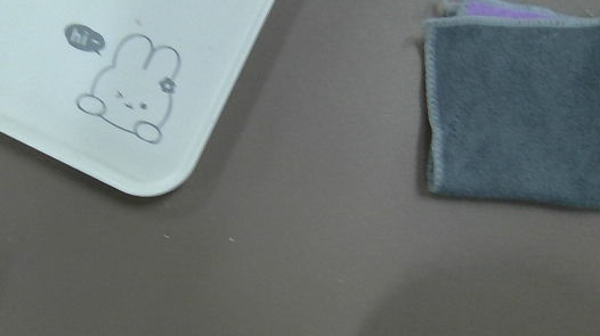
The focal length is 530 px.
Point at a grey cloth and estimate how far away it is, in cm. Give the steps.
Pixel: (517, 108)
Endpoints: (512, 3), (512, 201)
Size in the image = 201 - 3 = 198 px
Actual size ≈ 13.0 cm
Depth = focal length × actual size / size in the image = 530 × 13.0 / 198 = 34.8 cm
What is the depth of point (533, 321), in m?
0.34
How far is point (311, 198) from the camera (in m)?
0.34
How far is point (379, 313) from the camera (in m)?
0.34
